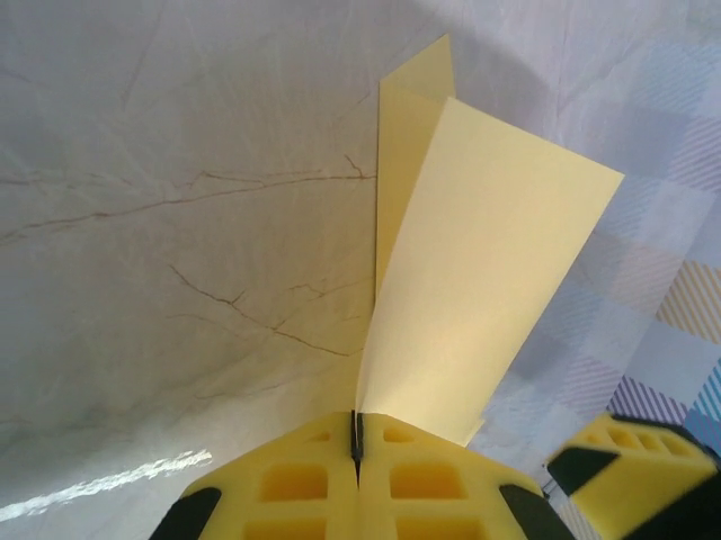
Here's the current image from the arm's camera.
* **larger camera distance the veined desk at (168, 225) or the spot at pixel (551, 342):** The spot at pixel (551, 342)
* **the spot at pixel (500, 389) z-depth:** 23.2 centimetres
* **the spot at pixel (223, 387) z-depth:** 9.7 centimetres
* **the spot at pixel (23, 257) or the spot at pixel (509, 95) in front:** The spot at pixel (23, 257)
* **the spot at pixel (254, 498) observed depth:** 6.1 centimetres
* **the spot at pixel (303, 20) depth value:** 7.5 centimetres
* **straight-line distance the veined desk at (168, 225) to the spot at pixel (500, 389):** 20.4 centimetres
